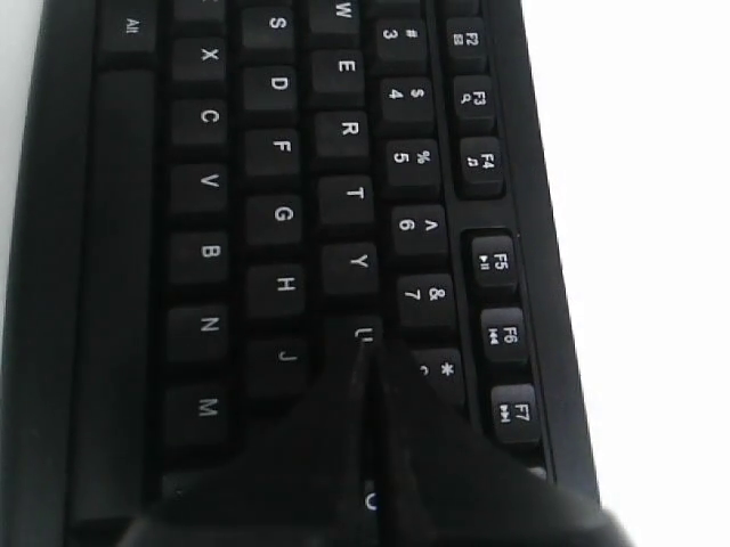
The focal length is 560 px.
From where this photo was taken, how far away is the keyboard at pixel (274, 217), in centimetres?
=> About 14.6 cm.
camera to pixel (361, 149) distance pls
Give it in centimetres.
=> About 15.2 cm.
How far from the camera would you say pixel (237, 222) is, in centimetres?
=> About 14.7 cm.
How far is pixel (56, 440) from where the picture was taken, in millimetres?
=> About 132 mm.
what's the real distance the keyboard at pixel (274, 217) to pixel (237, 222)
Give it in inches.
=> About 0.4 in.
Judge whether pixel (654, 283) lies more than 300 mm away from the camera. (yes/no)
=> No.
